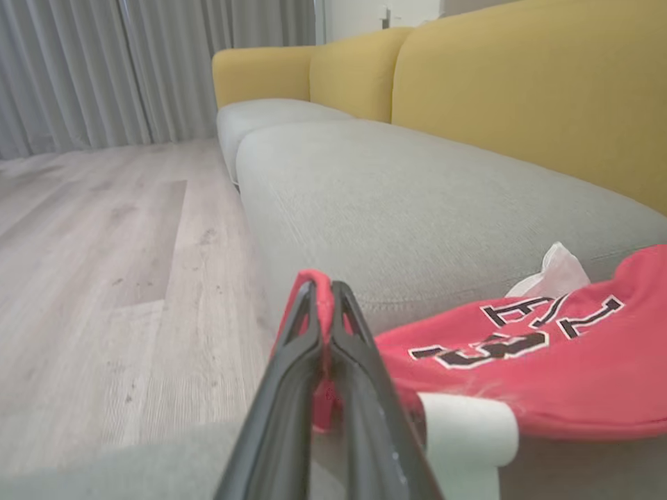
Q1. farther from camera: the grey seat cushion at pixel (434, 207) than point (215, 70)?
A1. No

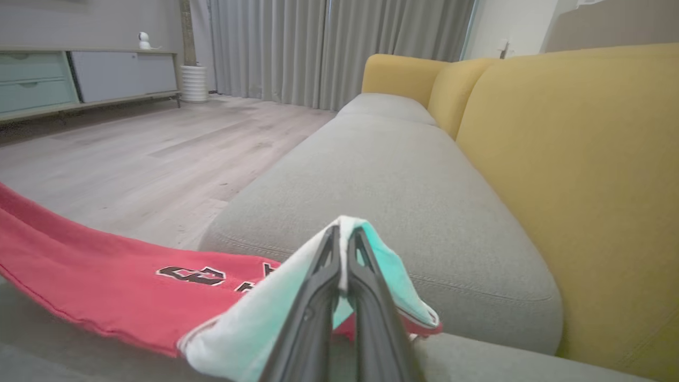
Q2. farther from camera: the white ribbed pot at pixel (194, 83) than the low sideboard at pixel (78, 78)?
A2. Yes

